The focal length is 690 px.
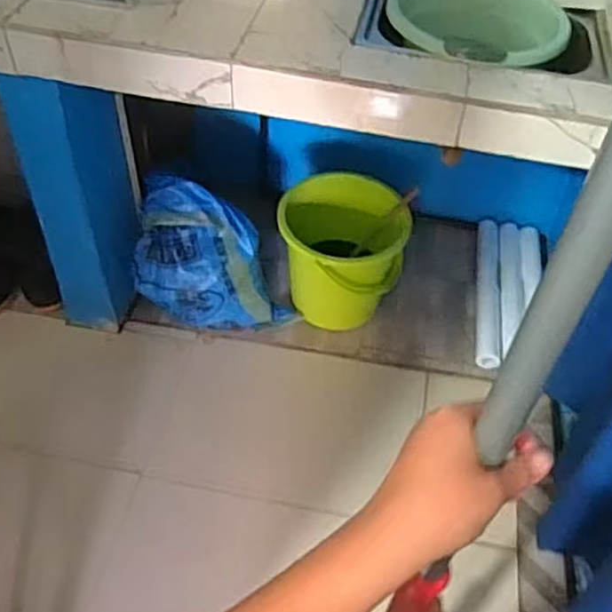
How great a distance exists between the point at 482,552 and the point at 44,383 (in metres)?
1.061

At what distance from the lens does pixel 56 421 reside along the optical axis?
1.626 meters

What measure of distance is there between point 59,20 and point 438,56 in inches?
26.49

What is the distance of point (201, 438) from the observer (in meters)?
1.615

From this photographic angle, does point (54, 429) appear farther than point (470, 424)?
Yes

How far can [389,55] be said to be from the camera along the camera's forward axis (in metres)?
1.155

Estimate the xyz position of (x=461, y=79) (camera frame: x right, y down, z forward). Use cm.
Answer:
(26.4, -38.4, 112.0)

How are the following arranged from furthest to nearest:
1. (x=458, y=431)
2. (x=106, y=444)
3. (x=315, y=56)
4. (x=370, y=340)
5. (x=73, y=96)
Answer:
(x=370, y=340), (x=106, y=444), (x=73, y=96), (x=315, y=56), (x=458, y=431)

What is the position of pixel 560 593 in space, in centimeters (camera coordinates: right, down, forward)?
(50.8, 56.8, 138.3)

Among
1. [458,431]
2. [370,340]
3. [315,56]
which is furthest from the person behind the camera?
[370,340]

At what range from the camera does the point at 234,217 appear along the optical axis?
1.595 m

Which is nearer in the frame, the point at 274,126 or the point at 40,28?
the point at 40,28

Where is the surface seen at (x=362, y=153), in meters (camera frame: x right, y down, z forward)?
(0.162, -0.432, 1.902)

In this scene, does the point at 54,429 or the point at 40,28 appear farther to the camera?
the point at 54,429

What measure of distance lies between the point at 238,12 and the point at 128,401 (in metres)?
0.918

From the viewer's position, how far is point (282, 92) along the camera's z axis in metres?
1.173

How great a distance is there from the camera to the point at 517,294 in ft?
6.236

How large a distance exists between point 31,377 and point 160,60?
87.4 cm

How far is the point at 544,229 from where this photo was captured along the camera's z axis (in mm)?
1910

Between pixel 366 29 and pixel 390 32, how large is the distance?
46 mm

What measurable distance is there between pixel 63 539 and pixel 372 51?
112.6 cm

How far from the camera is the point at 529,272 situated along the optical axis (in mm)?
1937

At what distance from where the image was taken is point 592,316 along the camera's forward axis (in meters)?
1.243
